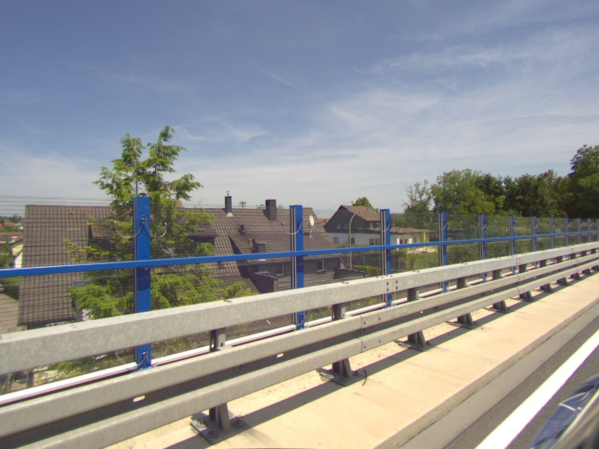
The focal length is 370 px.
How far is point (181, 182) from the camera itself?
8.89 m

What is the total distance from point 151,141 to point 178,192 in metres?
1.32

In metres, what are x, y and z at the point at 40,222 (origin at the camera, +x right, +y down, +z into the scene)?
(-14.86, -0.14, 20.28)

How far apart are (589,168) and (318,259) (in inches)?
1957

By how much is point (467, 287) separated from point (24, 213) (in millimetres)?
22799

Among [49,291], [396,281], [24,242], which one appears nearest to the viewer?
[49,291]

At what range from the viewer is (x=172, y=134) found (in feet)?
29.4

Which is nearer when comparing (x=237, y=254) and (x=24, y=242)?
(x=237, y=254)

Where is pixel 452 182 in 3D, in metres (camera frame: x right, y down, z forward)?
(31.26, -8.38, 79.00)

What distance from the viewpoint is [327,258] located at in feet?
90.5

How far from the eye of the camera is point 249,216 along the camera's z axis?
92.5 feet

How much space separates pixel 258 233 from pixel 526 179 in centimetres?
3513

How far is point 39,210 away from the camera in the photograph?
20.8 m

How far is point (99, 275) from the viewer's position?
8.91 meters

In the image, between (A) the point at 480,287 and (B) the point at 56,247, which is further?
(B) the point at 56,247

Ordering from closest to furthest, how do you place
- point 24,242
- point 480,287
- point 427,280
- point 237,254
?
point 237,254 → point 480,287 → point 24,242 → point 427,280

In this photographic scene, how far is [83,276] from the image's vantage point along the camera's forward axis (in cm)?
970

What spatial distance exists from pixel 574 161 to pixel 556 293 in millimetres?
60904

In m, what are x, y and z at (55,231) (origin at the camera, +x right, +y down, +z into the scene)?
(-13.94, 0.38, 20.31)

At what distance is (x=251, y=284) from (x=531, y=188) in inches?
1496

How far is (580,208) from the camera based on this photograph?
58.0 m

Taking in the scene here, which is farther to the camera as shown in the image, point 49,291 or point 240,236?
point 240,236

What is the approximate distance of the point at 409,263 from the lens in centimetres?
4143
